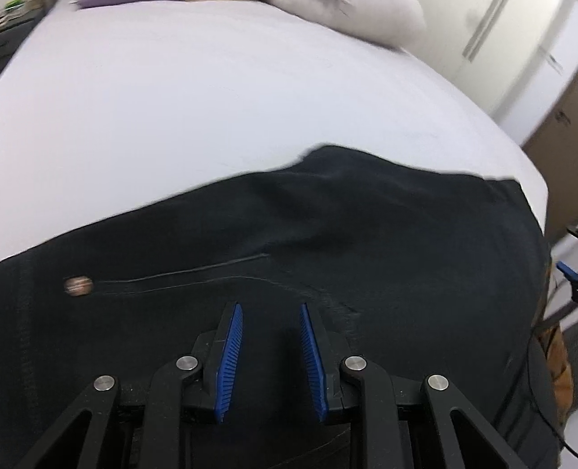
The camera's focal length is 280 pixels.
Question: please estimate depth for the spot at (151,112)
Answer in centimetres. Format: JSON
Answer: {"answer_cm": 29.9}

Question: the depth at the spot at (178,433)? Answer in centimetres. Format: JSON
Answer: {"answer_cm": 4.9}

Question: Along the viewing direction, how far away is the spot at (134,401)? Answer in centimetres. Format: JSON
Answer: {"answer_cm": 6.1}

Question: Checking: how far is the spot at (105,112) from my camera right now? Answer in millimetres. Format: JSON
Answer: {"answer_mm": 279}

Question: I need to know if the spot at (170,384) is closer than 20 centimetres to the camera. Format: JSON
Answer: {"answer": true}

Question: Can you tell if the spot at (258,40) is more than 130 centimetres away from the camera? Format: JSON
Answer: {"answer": false}

